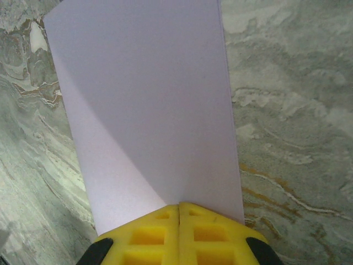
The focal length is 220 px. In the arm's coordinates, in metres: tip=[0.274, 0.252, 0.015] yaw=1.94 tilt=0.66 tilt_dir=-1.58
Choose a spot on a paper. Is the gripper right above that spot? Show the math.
Paper: at (149, 110)
Going straight down, the gripper lands at: (182, 211)
Gap right in the image ≈ -0.015 m
Gap up in the image ≈ 0.044 m
Image right, in the arm's axes = (cos(yaw), sin(yaw)) = (cos(1.94), sin(1.94)) = (-0.361, 0.933)
Image up, in the arm's axes = (-sin(yaw), cos(yaw)) = (-0.933, -0.361)
Move = gap right × image right + gap up × image up = -0.015 × (-0.361, 0.933) + 0.044 × (-0.933, -0.361) = (-0.036, -0.030) m
Goal = tip + move = (0.274, 0.252) + (-0.036, -0.030) = (0.238, 0.222) m
Distance to move = √((-0.036)² + (-0.030)²) = 0.047 m
Lined up (within 0.02 m)? 0.047 ≥ 0.02, so no
